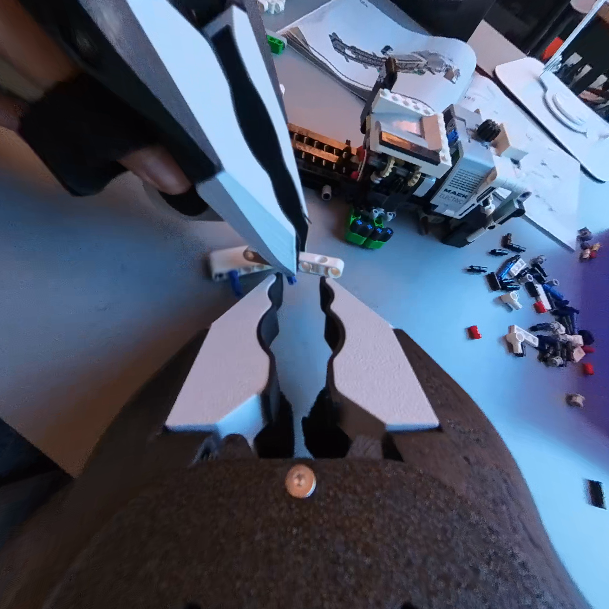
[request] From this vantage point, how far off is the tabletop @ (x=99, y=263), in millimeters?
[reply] 140mm
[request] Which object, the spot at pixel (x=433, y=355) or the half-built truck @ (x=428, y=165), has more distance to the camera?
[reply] the spot at pixel (x=433, y=355)
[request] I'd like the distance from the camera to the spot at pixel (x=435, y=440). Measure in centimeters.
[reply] 6.0cm
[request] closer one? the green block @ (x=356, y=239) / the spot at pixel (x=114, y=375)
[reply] the spot at pixel (x=114, y=375)
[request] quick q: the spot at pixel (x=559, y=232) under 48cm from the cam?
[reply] yes
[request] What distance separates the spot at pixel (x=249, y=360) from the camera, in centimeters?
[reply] 8.1cm
